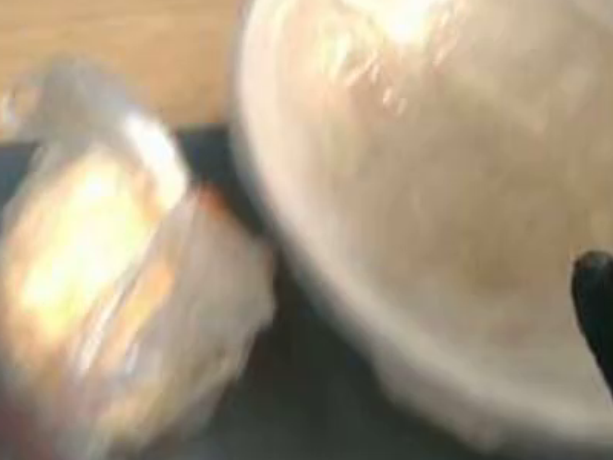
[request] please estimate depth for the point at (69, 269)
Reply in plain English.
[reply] 0.217 metres, roughly.
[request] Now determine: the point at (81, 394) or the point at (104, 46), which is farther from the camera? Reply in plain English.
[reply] It would be the point at (104, 46).
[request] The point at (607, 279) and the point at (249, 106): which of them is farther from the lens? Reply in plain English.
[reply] I'd go with the point at (249, 106).
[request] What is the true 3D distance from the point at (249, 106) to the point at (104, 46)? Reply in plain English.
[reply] About 0.185 metres apart.
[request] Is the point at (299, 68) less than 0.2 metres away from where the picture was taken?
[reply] no
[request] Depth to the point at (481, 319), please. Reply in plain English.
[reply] Maybe 0.255 metres.
